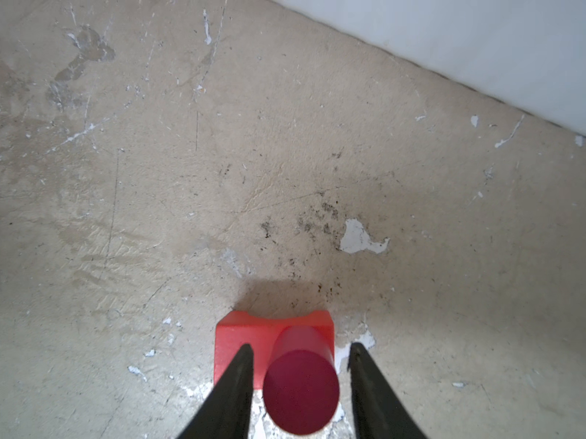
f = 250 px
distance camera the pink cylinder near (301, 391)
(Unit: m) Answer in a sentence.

The camera is separated from the pink cylinder near (301, 391) by 0.09m.

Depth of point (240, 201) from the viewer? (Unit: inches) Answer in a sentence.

Point (240, 201) appears at a camera distance of 6in.

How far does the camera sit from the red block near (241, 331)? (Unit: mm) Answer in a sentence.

Measured from the camera, the red block near (241, 331) is 125mm away.

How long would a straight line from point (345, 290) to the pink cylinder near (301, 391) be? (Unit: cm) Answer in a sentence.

The pink cylinder near (301, 391) lies at a distance from point (345, 290) of about 7cm.

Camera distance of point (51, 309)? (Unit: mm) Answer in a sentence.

Point (51, 309) has a depth from the camera of 159mm.

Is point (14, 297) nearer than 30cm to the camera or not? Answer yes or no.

Yes

